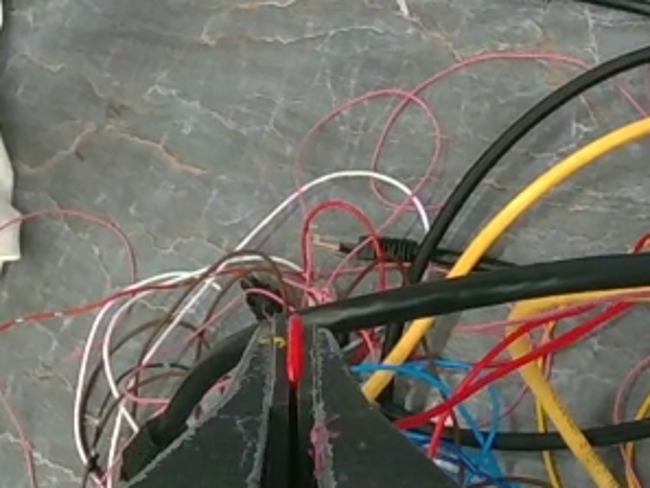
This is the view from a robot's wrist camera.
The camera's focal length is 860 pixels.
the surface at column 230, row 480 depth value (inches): 3.3
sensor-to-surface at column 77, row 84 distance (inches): 17.9
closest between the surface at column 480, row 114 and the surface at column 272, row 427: surface at column 272, row 427
